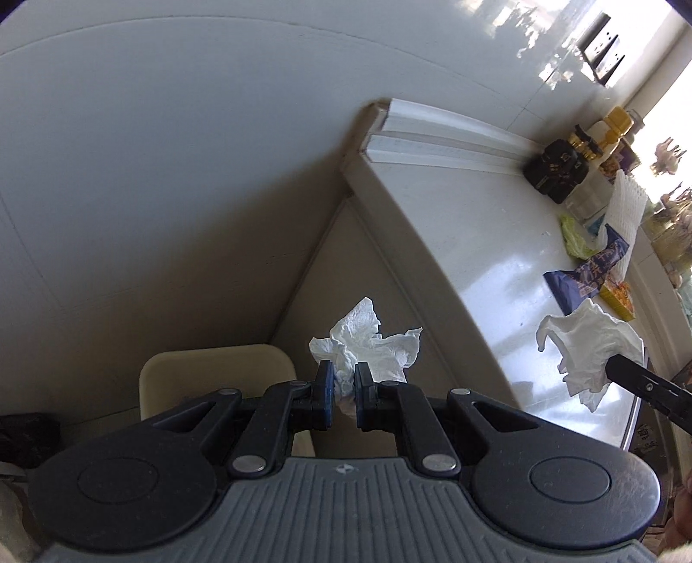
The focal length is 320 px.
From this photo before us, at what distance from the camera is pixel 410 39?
0.188m

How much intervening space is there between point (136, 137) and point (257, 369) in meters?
0.354

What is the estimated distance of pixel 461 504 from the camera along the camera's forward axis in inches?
1.76

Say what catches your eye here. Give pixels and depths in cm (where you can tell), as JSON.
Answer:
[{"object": "black bag", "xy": [26, 438]}, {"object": "beige bin", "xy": [216, 372], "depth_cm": 42.4}, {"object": "crumpled white tissue", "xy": [368, 341], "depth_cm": 15.3}]

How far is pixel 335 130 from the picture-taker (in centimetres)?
25.0

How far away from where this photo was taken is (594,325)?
0.560 ft

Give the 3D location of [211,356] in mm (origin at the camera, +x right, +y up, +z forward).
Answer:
(-179, -91, 395)

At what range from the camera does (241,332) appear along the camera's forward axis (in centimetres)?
51.9

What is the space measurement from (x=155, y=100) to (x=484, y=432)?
0.228 meters

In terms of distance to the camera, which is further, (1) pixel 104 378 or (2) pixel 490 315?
(1) pixel 104 378

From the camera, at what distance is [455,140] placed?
32.5cm

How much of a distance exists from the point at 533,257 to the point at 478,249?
0.352 feet

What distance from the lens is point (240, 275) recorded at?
0.372 metres

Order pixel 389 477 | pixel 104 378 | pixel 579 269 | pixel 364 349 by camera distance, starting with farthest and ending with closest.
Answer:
pixel 104 378 → pixel 579 269 → pixel 364 349 → pixel 389 477

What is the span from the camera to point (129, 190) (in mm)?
189

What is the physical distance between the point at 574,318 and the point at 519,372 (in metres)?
0.060

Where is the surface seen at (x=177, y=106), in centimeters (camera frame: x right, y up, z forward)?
(-10.7, 11.8, 15.8)

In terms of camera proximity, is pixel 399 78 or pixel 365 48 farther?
pixel 399 78
